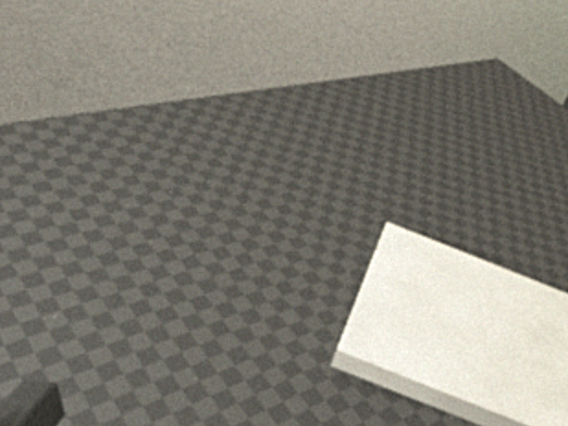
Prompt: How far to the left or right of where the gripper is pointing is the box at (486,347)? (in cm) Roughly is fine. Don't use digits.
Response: Right by ten centimetres

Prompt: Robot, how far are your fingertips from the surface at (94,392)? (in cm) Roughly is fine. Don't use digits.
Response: Thirty-two centimetres

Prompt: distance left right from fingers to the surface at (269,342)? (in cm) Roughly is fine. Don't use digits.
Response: Left by seven centimetres

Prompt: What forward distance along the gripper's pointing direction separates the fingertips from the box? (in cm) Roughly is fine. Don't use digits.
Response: Thirty-two centimetres

